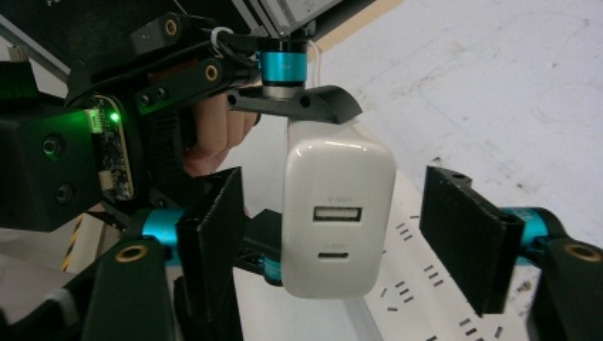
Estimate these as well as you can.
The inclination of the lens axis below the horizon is 45°.
